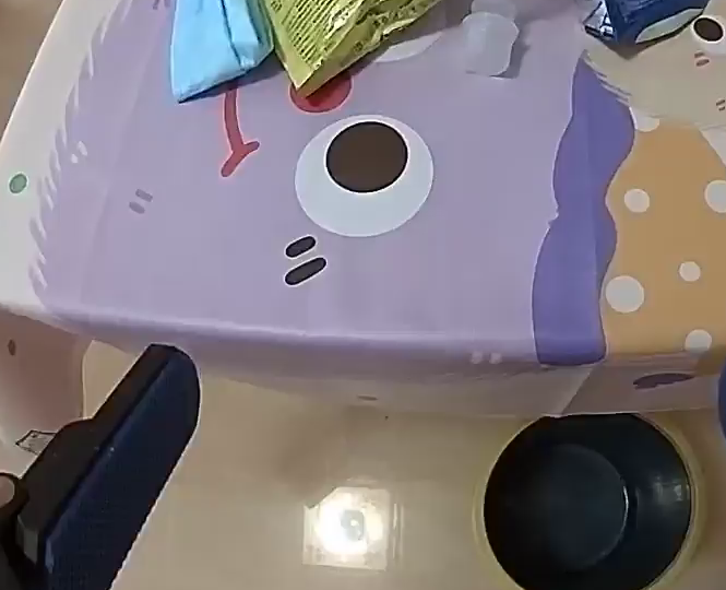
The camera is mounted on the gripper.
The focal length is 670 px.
[request] How far away from the viewer does the surface at (450, 255) sit in centimetres?
[reply] about 29.6 centimeters
[request] Work out how far the surface at (365, 380) is from the surface at (371, 563). (in centimetres)
[reply] about 65.5 centimeters
[request] How distant is the surface at (472, 303) from the surface at (340, 2) in centimetres?
[reply] about 16.4 centimeters
[request] How far does the surface at (371, 563) lie from the point of view of this shot in centimetres?
[reply] about 88.5 centimeters
[request] The surface at (340, 2) is how far from the camera in centimetres?
[reply] about 31.9 centimeters
[request] Depth estimate for the surface at (365, 380), please. (in centimetres)
[reply] about 32.0 centimeters
